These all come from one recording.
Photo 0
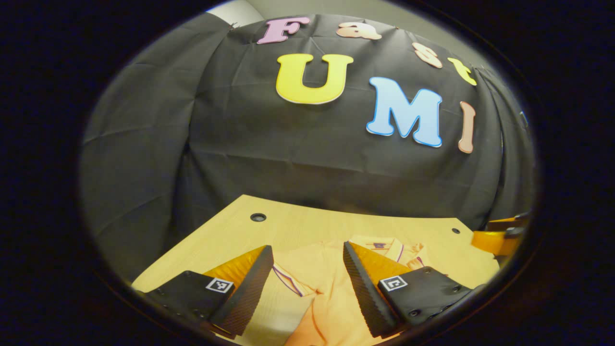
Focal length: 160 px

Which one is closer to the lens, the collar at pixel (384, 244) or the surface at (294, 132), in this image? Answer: The collar at pixel (384, 244).
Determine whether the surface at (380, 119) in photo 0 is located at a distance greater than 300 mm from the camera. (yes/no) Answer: Yes.
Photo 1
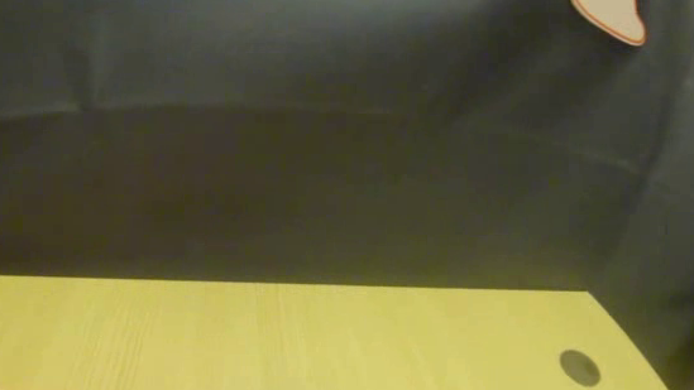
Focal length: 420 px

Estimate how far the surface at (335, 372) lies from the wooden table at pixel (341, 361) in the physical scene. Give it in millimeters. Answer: Roughly 14 mm.
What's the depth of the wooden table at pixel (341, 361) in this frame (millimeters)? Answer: Roughly 285 mm.
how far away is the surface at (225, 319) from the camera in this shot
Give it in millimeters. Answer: Roughly 305 mm.
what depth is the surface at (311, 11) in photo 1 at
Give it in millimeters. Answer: Roughly 320 mm.
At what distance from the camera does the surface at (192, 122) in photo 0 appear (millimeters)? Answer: Roughly 650 mm.
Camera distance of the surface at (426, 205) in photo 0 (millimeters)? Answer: Roughly 600 mm.
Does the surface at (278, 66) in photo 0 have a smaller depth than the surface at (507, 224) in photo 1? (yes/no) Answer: No.
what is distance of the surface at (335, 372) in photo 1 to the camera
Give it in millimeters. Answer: Roughly 272 mm.
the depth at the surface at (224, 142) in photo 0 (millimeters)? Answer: Roughly 667 mm.
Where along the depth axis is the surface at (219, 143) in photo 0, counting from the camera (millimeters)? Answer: Roughly 670 mm.
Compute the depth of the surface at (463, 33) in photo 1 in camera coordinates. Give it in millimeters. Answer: Roughly 349 mm.
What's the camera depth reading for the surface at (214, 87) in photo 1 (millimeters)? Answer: Roughly 325 mm.
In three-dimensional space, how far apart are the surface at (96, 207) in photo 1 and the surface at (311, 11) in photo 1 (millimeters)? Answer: Roughly 282 mm.
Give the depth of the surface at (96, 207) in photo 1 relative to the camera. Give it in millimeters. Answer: Roughly 329 mm.
